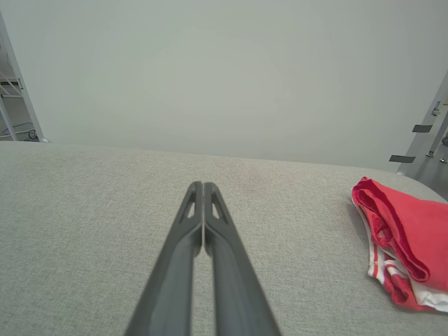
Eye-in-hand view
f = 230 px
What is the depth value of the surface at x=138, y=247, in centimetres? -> About 25.6 cm.
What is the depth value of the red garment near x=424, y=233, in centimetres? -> About 26.2 cm.
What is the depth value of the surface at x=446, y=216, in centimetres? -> About 30.4 cm.
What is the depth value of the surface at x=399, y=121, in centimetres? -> About 65.1 cm.
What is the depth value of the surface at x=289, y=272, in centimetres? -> About 25.1 cm.
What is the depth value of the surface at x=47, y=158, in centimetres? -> About 41.6 cm.
